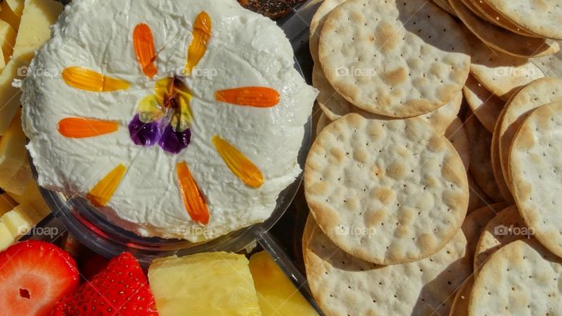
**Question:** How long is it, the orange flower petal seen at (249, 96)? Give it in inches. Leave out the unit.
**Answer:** 0.9

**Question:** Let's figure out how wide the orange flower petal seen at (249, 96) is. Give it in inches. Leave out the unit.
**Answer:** 0.3

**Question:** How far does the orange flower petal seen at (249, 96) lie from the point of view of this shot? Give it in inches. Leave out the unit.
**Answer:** 13.1

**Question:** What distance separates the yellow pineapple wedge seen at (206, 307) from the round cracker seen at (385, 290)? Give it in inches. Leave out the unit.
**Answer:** 3.2

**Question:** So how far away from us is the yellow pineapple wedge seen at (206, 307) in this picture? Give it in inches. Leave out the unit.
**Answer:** 13.6

